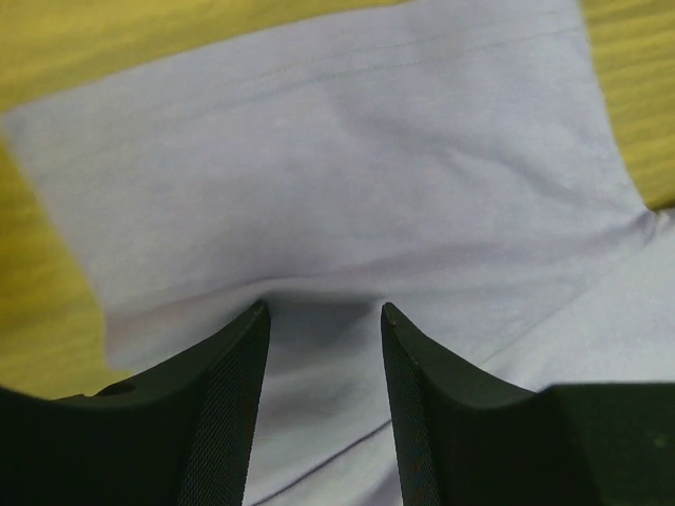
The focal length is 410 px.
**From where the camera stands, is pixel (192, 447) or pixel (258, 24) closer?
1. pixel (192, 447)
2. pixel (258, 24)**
1

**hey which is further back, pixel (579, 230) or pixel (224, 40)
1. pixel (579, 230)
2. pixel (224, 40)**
1

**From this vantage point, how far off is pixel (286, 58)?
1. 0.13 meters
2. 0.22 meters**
1

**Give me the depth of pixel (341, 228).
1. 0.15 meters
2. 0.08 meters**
1

